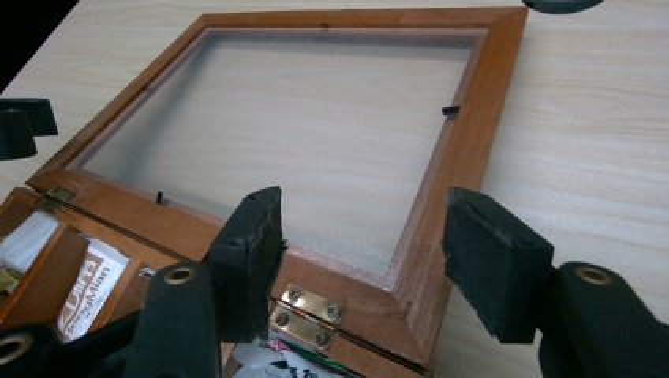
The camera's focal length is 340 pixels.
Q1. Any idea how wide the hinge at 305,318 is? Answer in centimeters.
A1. Best guess: 1.5 centimeters.

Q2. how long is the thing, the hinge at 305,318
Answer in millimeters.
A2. Maybe 23 millimeters.

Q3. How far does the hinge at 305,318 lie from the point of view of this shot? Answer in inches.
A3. Roughly 4.6 inches.

